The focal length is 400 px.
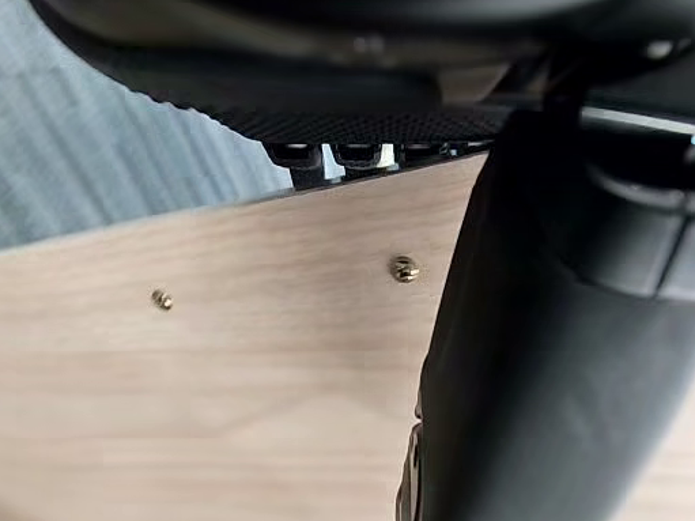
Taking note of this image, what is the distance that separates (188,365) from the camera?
0.643ft

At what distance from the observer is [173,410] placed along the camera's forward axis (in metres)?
0.21

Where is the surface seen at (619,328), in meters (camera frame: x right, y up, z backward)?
(0.030, -0.008, -0.043)

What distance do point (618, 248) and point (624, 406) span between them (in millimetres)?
20

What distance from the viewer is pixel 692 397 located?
0.12 m

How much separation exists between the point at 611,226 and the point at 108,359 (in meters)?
0.23

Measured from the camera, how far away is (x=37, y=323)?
0.22m

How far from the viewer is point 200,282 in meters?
0.18

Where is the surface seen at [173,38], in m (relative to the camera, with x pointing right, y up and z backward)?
(-0.021, 0.027, -0.051)

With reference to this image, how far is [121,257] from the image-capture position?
18.8 cm

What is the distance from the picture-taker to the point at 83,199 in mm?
778

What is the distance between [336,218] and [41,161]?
0.79m

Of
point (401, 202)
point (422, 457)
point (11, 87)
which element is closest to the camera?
point (422, 457)

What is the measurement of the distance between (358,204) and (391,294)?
34 millimetres

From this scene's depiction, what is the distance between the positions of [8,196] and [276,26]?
81.8cm

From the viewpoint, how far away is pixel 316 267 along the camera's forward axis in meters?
0.15

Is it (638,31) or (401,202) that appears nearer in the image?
(638,31)

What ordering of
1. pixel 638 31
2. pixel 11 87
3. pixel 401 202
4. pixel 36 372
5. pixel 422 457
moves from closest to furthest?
pixel 638 31, pixel 422 457, pixel 401 202, pixel 36 372, pixel 11 87

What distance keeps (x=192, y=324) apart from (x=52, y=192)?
70.9 centimetres

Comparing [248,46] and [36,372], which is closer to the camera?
[248,46]

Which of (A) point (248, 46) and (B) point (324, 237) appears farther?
(B) point (324, 237)

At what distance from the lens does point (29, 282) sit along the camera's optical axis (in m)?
0.22

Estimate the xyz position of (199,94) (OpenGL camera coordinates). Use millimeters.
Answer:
(-22, 25, -63)
